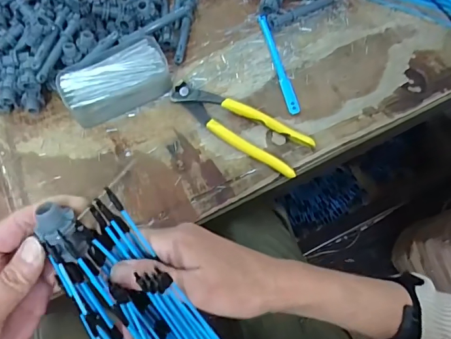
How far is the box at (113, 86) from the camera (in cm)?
46.2
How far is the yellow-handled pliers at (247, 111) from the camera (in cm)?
44.4
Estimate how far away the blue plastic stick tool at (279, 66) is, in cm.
48.4
